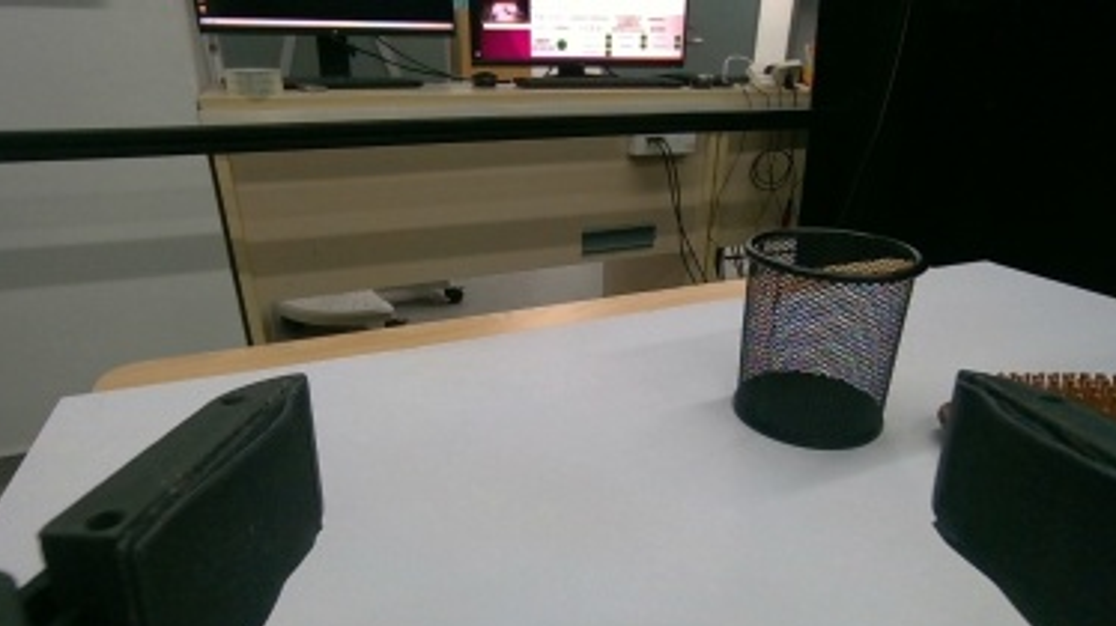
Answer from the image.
Would taping a card over the right half of the image leave the cup mostly uncovered? -> no
If the image were flipped left-to-right, on which side of the cup would the computer monitor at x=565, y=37 be, right or left? -> right
If the computer monitor and the cup were lined up directly in front of the lens without changing how far each is from it, which would stay fully visible, the cup or the computer monitor? -> the cup
Suppose one were moved onto the camera's line of sight to the other, both keeping their distances. Which of the computer monitor or the cup would do the blocking? -> the cup
